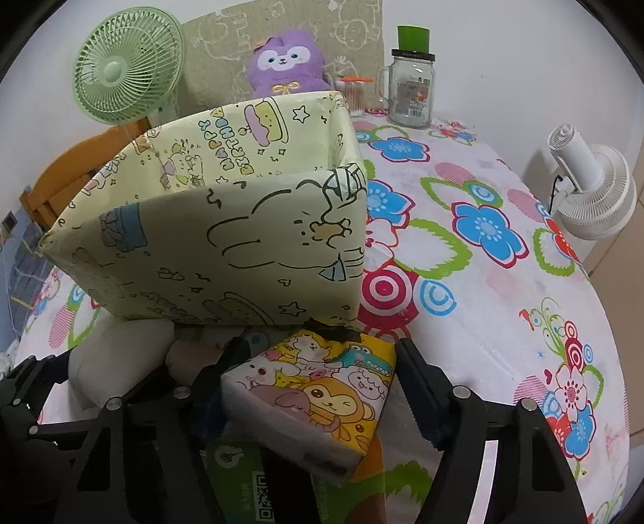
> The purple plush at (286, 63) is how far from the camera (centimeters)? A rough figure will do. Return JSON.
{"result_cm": 32}
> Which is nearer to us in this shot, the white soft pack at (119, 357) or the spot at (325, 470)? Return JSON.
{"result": "spot at (325, 470)"}
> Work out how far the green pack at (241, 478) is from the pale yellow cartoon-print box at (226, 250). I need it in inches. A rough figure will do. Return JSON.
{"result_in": 4}
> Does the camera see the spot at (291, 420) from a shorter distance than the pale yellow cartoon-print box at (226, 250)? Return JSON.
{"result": true}
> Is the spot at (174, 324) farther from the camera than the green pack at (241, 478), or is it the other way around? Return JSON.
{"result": "spot at (174, 324)"}
